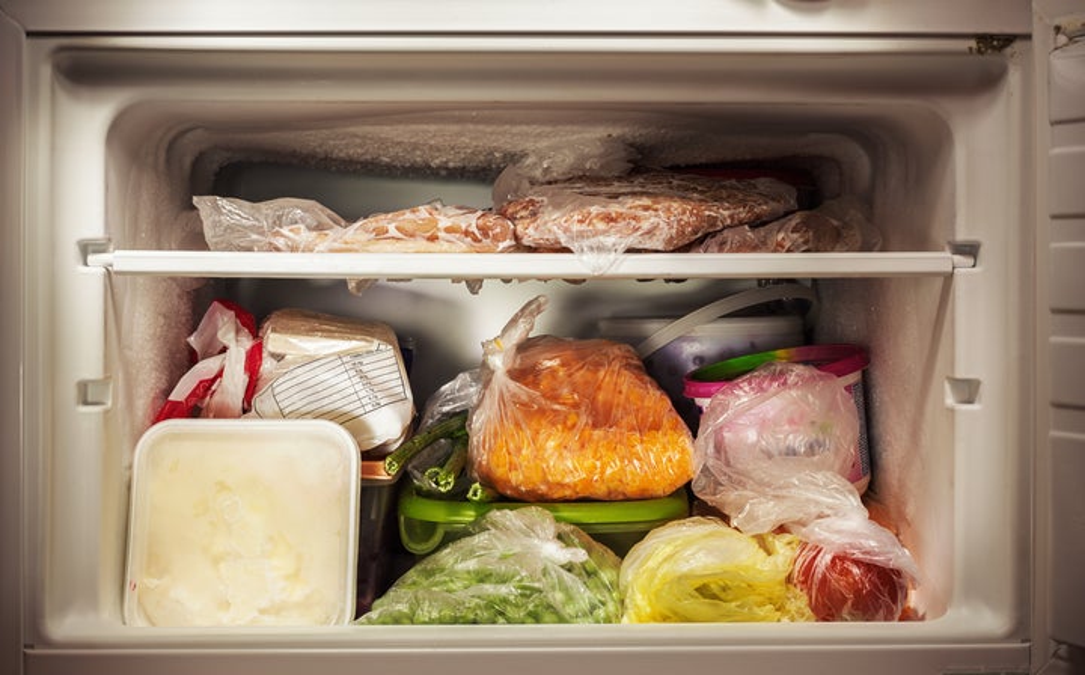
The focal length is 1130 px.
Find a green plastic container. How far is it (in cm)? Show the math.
Pixel: (583, 514)
Edge pixels: (400, 520), (686, 514)
Apparent size = sqrt((686 - 400)**2 + (520 - 514)**2) = 286 px
Actual size ~ 17.1 cm
Depth = focal length * actual size / apparent size = 1130 * 17.1 / 286 = 67.6 cm
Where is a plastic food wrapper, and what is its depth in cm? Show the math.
Pixel: (350, 235)
Edge pixels: (202, 220), (513, 232)
Apparent size = sqrt((513 - 202)**2 + (232 - 220)**2) = 311 px
Actual size ~ 17.4 cm
Depth = focal length * actual size / apparent size = 1130 * 17.4 / 311 = 63.2 cm
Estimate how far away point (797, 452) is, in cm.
66.4
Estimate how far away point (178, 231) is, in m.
0.683
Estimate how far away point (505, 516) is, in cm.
65.2
